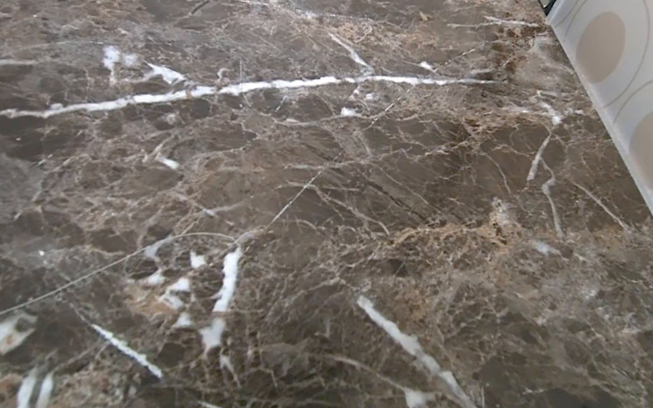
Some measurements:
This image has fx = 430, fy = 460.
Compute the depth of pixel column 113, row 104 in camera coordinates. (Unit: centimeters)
21.7 cm

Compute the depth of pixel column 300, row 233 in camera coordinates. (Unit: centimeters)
19.4 cm

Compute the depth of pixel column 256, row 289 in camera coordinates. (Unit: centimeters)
17.9 cm

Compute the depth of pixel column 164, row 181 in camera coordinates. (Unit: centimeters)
19.9 cm

